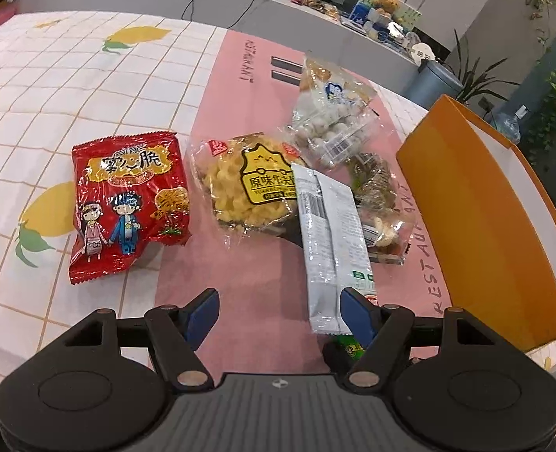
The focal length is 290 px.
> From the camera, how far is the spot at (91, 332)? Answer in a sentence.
The depth is 7.5 cm.
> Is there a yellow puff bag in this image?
yes
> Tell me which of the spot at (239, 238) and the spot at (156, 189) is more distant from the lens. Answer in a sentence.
The spot at (239, 238) is the more distant one.
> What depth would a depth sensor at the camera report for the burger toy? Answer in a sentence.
I can't answer that: there isn't a burger toy in the photo.
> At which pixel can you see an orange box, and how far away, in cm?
(485, 213), 22.5 cm
